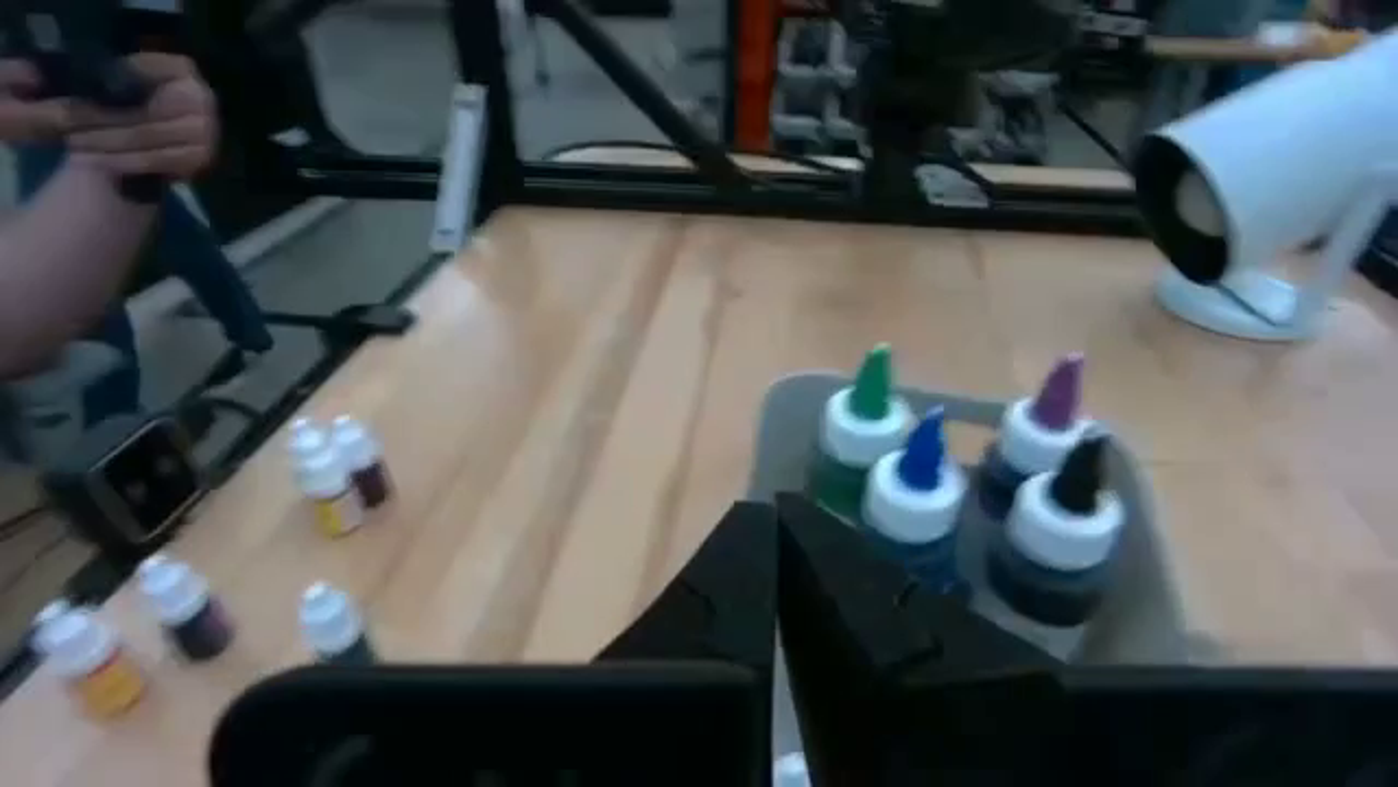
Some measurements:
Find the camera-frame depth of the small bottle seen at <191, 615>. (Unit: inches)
10.4
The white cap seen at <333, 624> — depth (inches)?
9.7
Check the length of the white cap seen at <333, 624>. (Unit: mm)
25
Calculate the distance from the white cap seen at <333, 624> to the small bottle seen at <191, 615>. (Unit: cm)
6.5
